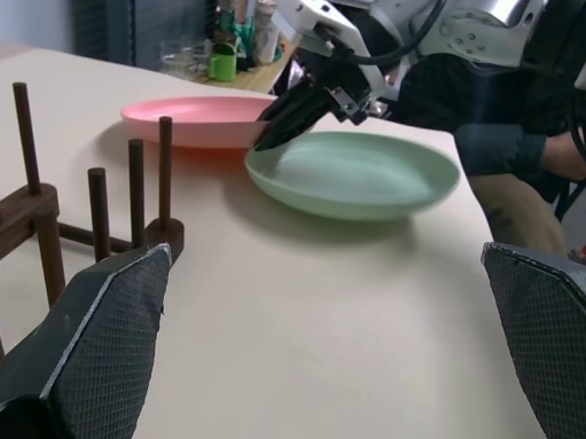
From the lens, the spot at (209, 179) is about 40.6cm away.
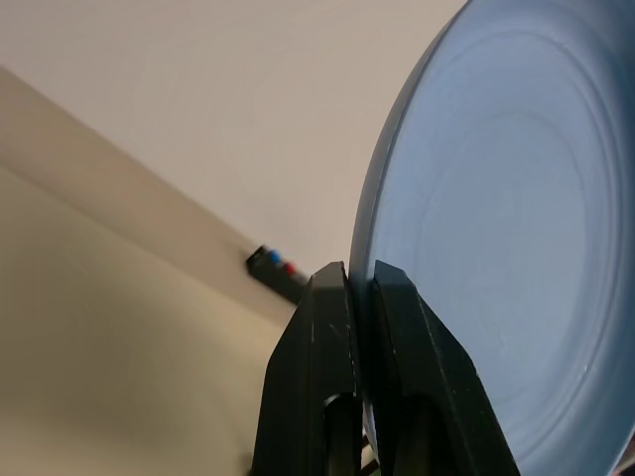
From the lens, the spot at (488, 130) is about 13.1cm away.
